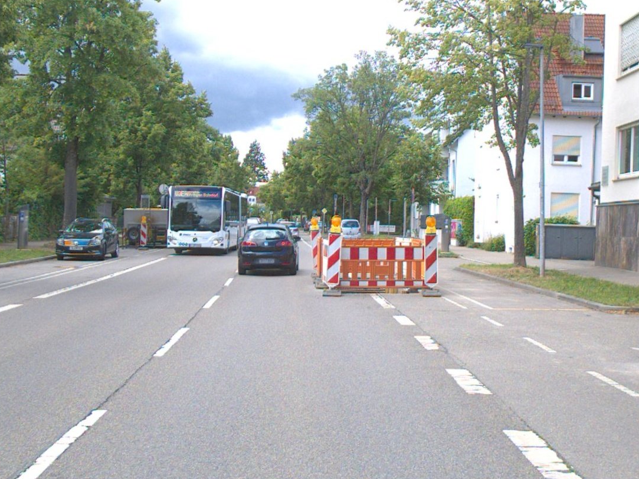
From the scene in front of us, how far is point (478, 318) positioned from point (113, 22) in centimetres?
3070

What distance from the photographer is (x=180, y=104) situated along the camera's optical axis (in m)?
60.4

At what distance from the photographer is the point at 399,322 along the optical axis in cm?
1488

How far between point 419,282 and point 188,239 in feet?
75.4

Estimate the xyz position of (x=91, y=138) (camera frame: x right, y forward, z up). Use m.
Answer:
(-10.86, 45.51, 4.58)

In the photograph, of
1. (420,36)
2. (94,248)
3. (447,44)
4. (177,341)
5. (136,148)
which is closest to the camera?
(177,341)

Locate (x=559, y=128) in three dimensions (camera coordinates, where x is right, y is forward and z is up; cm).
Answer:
(1180, 4660, 519)

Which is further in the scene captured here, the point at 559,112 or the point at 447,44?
the point at 559,112

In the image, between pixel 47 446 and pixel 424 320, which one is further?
pixel 424 320

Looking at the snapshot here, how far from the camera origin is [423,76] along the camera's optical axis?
26.5 metres

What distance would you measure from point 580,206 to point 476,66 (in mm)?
20259

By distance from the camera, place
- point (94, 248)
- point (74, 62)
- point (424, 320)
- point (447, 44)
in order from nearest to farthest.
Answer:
point (424, 320)
point (447, 44)
point (94, 248)
point (74, 62)

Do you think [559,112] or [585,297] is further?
[559,112]

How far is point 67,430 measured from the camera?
7.14 metres

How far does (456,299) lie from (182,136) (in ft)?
138

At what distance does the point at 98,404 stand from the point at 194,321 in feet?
23.0

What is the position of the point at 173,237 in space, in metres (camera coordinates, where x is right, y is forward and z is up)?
(-7.85, 51.45, 0.12)

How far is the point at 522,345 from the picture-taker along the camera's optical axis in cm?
1227

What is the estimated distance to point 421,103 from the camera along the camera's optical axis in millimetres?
28435

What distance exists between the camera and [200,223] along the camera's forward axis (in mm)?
42468

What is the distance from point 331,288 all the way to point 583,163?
2760cm

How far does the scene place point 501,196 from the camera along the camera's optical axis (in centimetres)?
5045

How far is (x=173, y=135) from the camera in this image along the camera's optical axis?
6036cm
